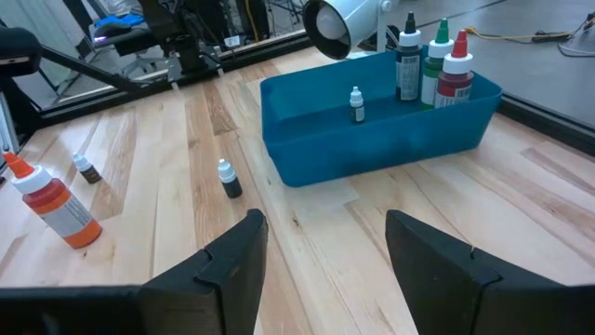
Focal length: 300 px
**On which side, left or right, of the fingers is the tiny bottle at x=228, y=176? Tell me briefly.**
I'd say left.

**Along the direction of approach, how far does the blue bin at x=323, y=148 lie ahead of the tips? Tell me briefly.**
Looks like 203 mm.

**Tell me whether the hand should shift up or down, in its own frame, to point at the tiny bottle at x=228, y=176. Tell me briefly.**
It's down.

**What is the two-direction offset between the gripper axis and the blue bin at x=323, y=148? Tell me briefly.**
The gripper should go 15 mm right and 33 mm down.

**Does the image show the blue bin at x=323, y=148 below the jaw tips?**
No.

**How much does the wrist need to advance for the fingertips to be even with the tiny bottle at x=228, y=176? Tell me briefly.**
It's 217 mm.

